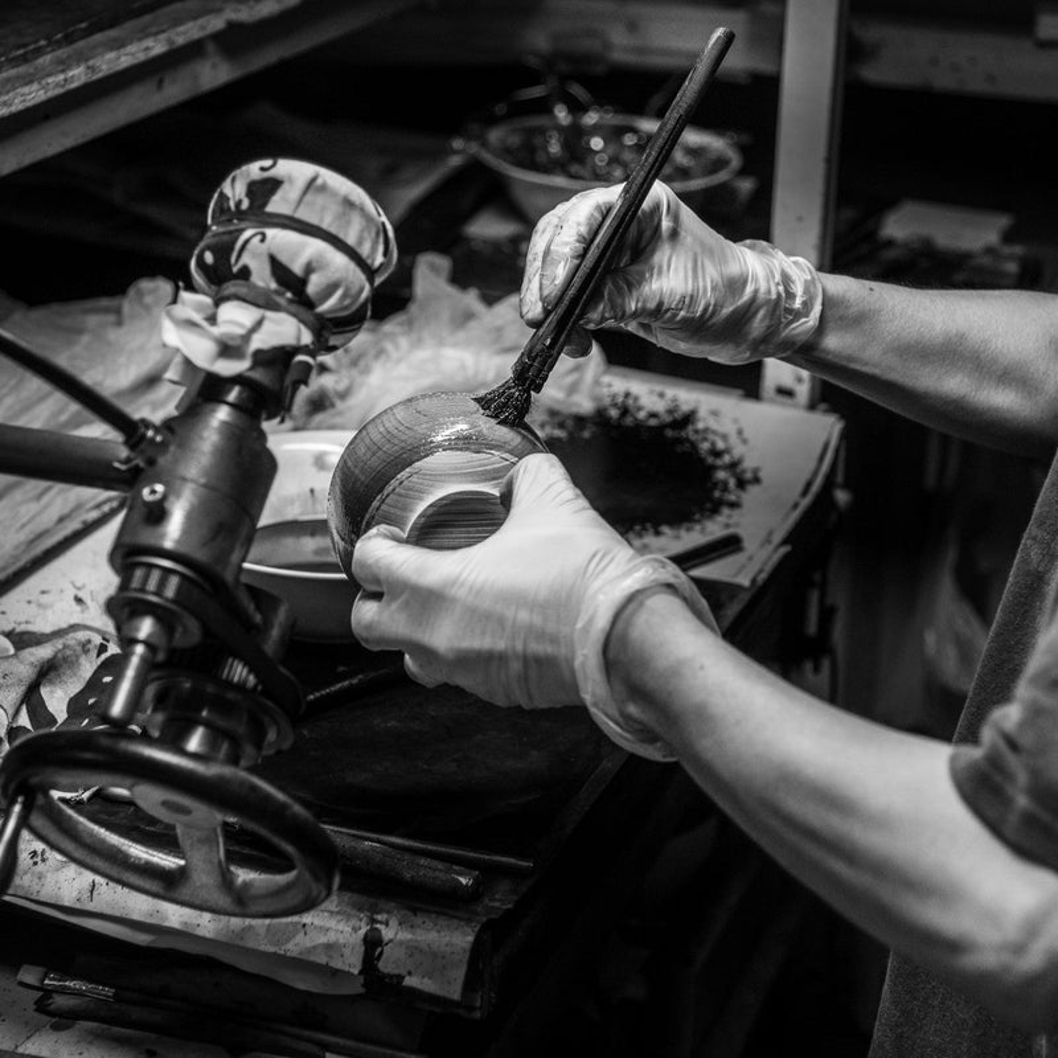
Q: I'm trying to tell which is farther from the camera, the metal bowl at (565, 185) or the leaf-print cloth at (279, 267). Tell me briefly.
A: The metal bowl, I'd say.
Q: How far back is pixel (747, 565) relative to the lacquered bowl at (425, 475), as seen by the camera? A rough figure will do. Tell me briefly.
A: Just about 29 cm.
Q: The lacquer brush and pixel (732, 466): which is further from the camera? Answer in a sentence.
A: The more distant is pixel (732, 466).
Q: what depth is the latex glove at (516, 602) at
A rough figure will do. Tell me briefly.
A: Roughly 97 cm.
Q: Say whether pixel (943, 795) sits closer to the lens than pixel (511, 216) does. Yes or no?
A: yes
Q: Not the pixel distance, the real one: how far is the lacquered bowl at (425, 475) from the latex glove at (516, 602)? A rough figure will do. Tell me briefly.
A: Roughly 12 cm.
